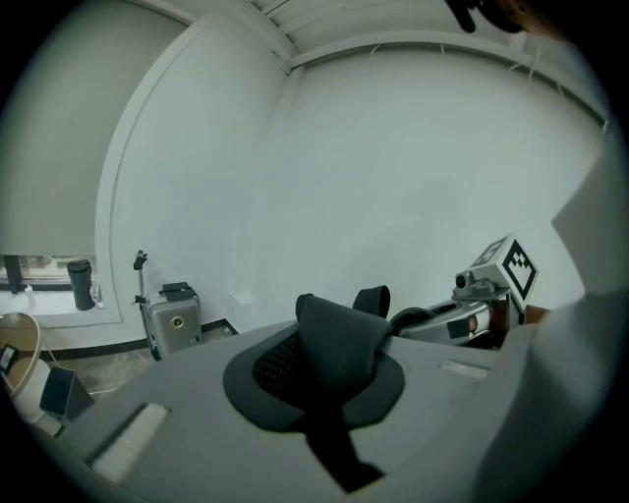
**Question:** Estimate the camera's range to the spot at pixel x=285, y=288. Roughly is fine. Answer in a sentence.
**Answer:** That's 1.03 meters.

**Question:** Estimate the camera's range to the spot at pixel x=226, y=274. Roughly is fine. Answer in a sentence.
**Answer:** That's 1.18 meters.

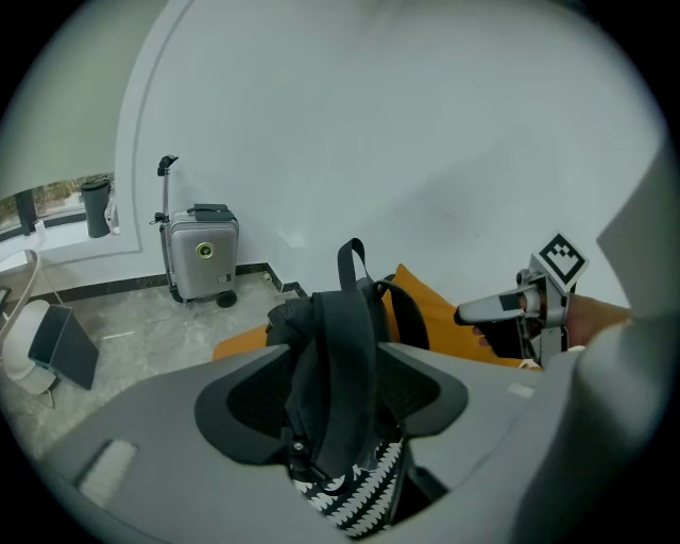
**Question:** Estimate the camera's range to the spot at pixel x=344, y=215. Roughly is fine. Answer in a sentence.
**Answer:** That's 0.85 meters.

**Question:** Estimate the camera's range to the spot at pixel x=402, y=157. Roughly is fine. Answer in a sentence.
**Answer:** That's 0.60 meters.

